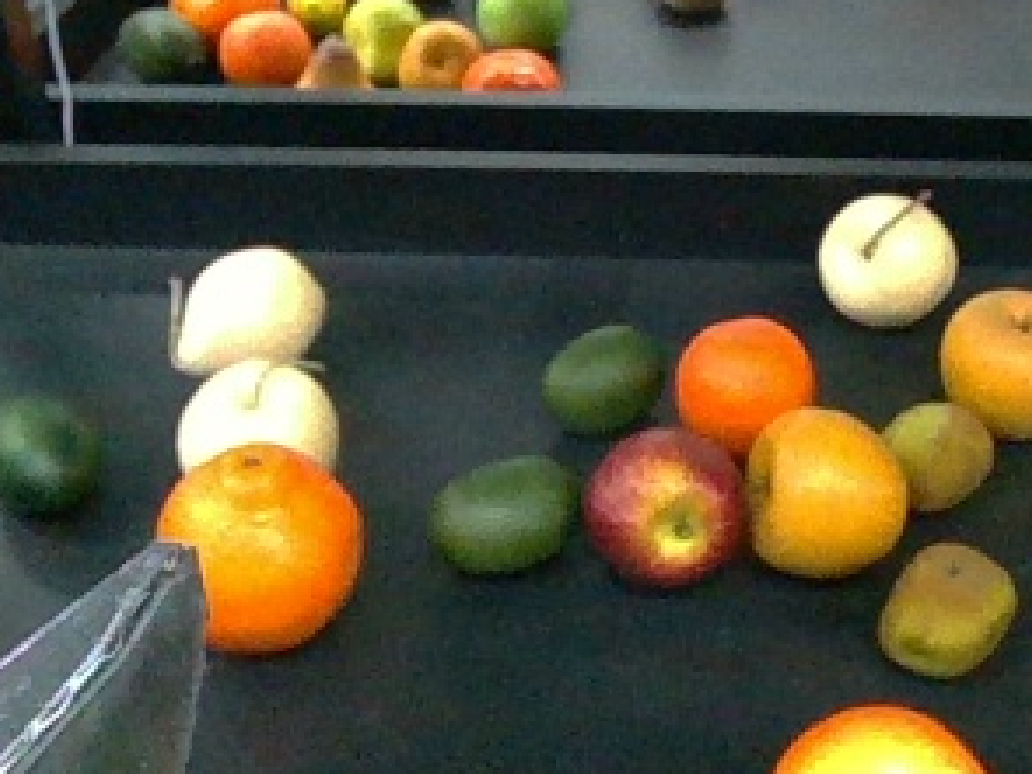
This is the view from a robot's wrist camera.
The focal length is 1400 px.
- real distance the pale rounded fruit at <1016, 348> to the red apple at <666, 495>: 0.240 metres
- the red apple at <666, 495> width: 0.080 metres
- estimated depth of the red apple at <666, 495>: 0.697 metres
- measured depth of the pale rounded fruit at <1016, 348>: 0.804 metres
